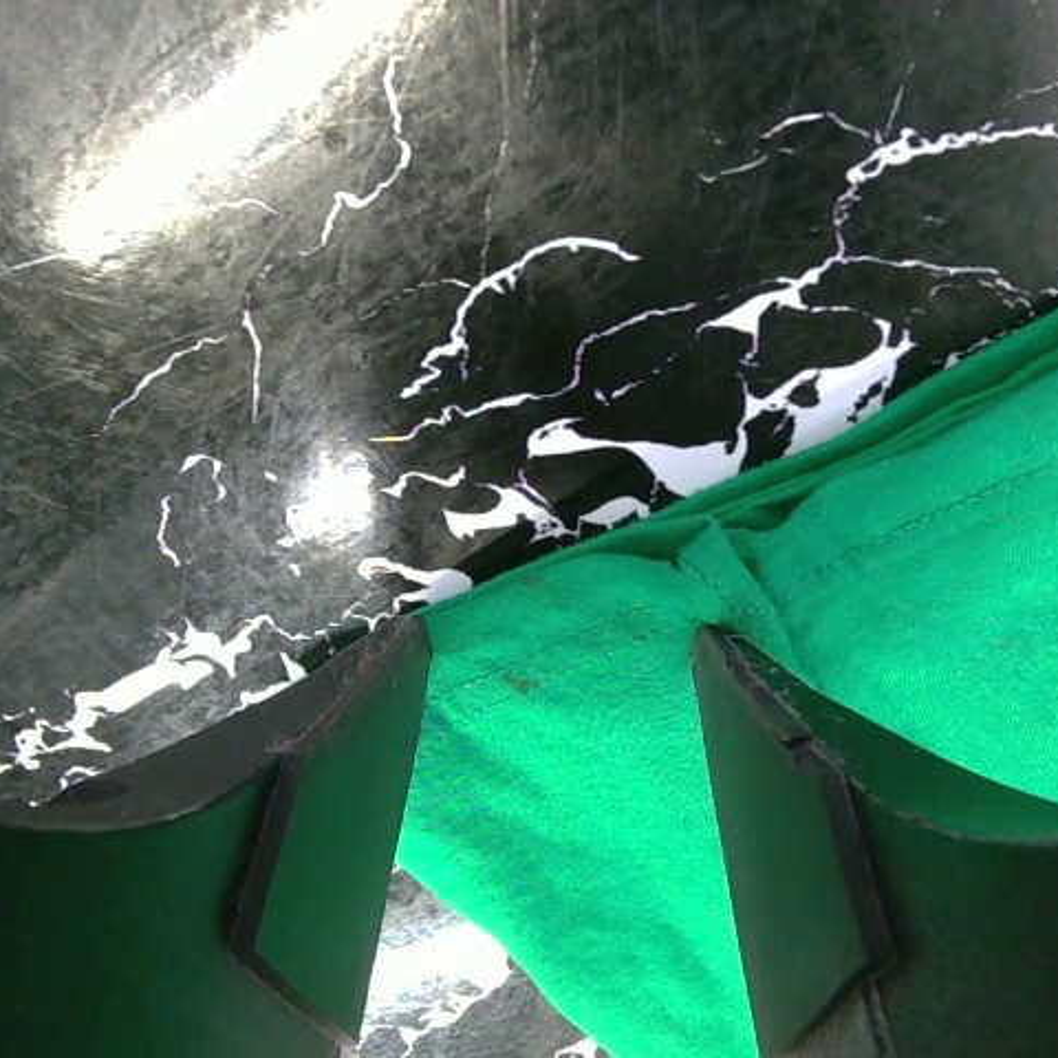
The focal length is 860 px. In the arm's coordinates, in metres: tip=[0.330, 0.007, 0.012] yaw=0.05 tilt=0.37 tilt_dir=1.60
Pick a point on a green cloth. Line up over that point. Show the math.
Green cloth: at (1015, 567)
Going straight down, the gripper lands at: (554, 643)
Error right in the picture ≈ 0.077 m
Error up in the picture ≈ 0.017 m
Picture right, in the arm's axes = (cos(yaw), sin(yaw)) = (cos(0.05), sin(0.05)) = (0.999, 0.050)
Picture up, in the arm's axes = (-sin(yaw), cos(yaw)) = (-0.050, 0.999)
Move = error right × picture right + error up × picture up = 0.077 × (0.999, 0.050) + 0.017 × (-0.050, 0.999) = (0.076, 0.021) m
Goal = tip + move = (0.330, 0.007) + (0.076, 0.021) = (0.406, 0.028) m
Distance to move = √(0.076² + 0.021²) = 0.079 m
Lined up before moving (within 0.02 m)? 0.079 ≥ 0.02, so no
